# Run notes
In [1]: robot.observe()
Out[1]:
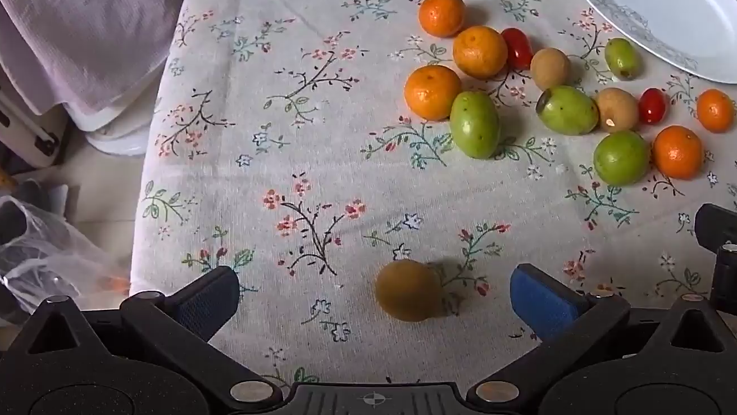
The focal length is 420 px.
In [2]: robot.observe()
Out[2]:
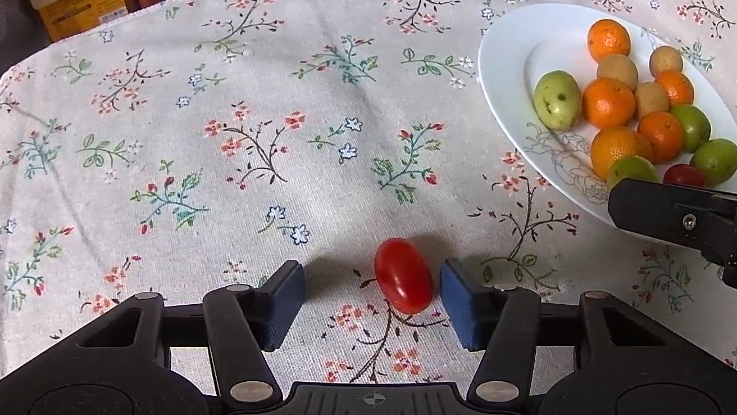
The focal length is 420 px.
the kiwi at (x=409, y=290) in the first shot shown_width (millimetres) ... 29
